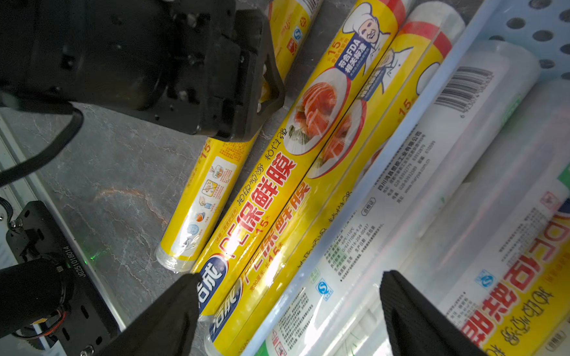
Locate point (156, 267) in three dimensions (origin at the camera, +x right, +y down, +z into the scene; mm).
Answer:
(-142, 92, 248)

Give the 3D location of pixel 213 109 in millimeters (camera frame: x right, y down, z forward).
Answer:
(-36, -33, 110)

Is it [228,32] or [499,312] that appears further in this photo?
[499,312]

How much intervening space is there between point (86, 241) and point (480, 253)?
389 millimetres

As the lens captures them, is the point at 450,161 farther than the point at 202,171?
No

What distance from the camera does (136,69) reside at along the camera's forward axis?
0.098 meters

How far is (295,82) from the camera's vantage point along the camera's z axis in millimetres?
210

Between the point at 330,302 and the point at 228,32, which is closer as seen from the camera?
the point at 228,32

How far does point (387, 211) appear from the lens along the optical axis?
144mm

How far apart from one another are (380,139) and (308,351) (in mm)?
148

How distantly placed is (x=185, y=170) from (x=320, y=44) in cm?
18.4

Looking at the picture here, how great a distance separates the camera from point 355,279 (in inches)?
5.99

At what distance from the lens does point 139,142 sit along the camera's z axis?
0.826 feet

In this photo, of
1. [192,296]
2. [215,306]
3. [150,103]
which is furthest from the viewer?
[215,306]

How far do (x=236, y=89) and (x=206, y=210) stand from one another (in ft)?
0.362

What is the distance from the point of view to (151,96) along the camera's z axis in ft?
0.370

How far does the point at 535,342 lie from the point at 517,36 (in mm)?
168

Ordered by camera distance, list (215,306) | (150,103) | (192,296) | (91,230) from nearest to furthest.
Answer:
(192,296)
(150,103)
(215,306)
(91,230)

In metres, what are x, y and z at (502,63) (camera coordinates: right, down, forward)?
(0.132, -0.065, 0.127)

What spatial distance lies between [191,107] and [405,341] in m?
0.125

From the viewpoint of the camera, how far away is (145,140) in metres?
0.250

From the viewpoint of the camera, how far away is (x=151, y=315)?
2.97 inches

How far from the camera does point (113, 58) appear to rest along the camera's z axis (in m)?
0.090
